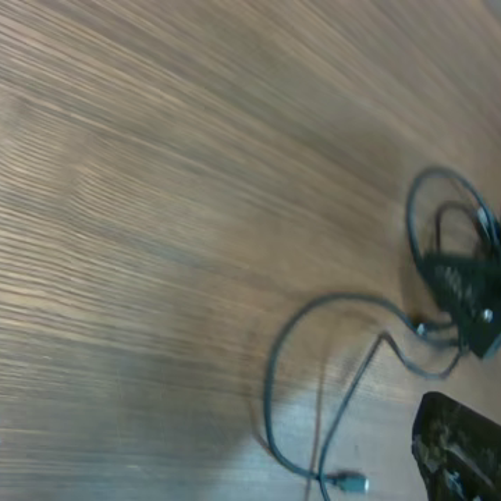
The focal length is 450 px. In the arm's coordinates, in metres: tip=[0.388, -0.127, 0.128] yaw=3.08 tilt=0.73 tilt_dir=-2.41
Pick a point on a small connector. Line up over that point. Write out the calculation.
Small connector: pixel (351, 482)
Where the gripper would land: (47, 331)
Error right in the image ~ 0.219 m
Error up in the image ~ -0.125 m
Image right, in the arm's axes = (cos(yaw), sin(yaw)) = (cos(3.08), sin(3.08)) = (-0.998, 0.062)
Image up, in the arm's axes = (-sin(yaw), cos(yaw)) = (-0.062, -0.998)
Move = error right * image right + error up * image up = 0.219 * (-0.998, 0.062) + (-0.125) * (-0.062, -0.998) = (-0.211, 0.138) m
New position = tip + move = (0.388, -0.127) + (-0.211, 0.138) = (0.177, 0.011) m
Length of the move = sqrt((-0.211)**2 + 0.138**2) = 0.252 m
Already lined up (within 0.02 m)? 0.252 >= 0.02, so no
